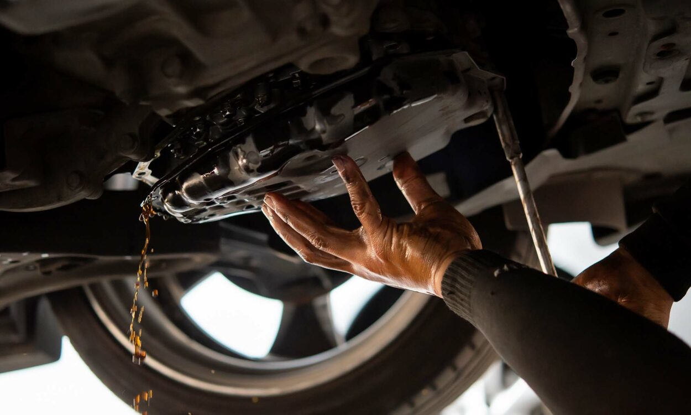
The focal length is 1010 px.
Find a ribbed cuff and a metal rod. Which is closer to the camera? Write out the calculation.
Ribbed cuff: pixel (467, 278), depth ≈ 81.6 cm
Metal rod: pixel (521, 179), depth ≈ 95.2 cm
Comparison: 81.6 < 95.2
Closer to the camera: ribbed cuff
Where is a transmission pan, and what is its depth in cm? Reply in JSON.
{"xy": [315, 134], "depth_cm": 86.3}
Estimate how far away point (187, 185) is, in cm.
91.7
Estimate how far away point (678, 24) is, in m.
0.81
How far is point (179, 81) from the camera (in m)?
0.83
